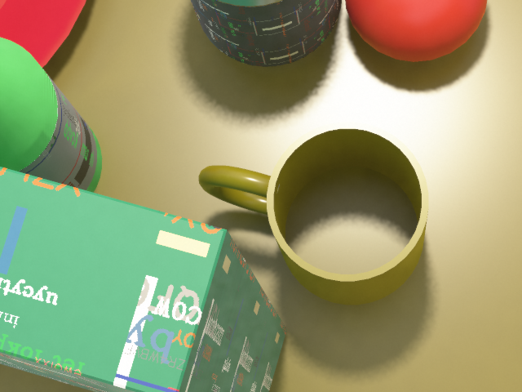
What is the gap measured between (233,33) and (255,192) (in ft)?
0.267

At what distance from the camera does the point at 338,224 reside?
2.597ft

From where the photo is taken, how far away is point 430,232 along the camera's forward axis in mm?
792

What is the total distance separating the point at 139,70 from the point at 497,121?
0.591ft

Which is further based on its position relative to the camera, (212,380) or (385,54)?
(385,54)

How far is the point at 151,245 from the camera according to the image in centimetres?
49.4

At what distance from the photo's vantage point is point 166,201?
0.804 metres

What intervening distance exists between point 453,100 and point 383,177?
0.052 metres

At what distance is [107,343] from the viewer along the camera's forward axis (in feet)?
1.608

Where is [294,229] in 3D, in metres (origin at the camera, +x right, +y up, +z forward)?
(0.016, -0.016, 0.793)

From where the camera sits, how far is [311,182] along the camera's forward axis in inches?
31.35

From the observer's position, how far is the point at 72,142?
0.736 m

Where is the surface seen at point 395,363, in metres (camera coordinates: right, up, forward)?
(0.064, -0.080, 0.781)

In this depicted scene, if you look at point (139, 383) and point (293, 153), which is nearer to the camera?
point (139, 383)

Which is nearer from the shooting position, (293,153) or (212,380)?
(212,380)

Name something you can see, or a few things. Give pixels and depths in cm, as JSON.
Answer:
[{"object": "mug", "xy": [338, 209], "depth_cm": 79.3}]

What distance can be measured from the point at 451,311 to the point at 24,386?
210mm

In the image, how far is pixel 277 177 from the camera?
71.3cm
